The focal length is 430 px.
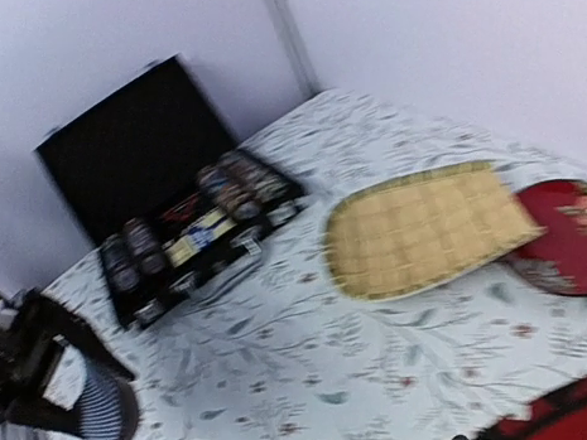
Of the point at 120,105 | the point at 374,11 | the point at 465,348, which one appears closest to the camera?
the point at 465,348

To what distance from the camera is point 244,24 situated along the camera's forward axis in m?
0.77

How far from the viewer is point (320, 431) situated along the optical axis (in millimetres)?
328

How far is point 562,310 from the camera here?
31.6 centimetres

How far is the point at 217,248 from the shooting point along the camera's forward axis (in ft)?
1.71

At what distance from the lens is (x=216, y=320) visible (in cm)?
47.3

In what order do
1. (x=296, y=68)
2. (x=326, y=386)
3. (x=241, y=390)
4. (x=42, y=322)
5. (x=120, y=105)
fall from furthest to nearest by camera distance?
(x=296, y=68), (x=120, y=105), (x=241, y=390), (x=326, y=386), (x=42, y=322)

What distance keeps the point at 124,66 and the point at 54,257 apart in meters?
0.38

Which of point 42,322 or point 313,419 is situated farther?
point 313,419

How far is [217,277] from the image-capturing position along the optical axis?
0.53m

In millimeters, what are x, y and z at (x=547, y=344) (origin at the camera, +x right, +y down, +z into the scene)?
(208, 102, 301)

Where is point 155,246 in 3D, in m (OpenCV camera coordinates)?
(-0.192, 0.036, 0.579)

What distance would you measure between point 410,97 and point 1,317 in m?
0.62

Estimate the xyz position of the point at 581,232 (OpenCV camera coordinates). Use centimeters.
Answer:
(28.1, 1.0, 35.6)

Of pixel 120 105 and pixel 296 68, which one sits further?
pixel 296 68

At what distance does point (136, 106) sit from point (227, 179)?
0.22 meters

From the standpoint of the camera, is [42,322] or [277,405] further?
[277,405]

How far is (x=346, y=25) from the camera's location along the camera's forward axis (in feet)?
2.20

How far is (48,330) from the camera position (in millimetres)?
277

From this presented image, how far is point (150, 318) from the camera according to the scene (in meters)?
0.50

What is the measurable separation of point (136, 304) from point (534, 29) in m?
0.56

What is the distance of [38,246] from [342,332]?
0.63m

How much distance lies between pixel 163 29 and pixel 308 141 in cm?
33.5
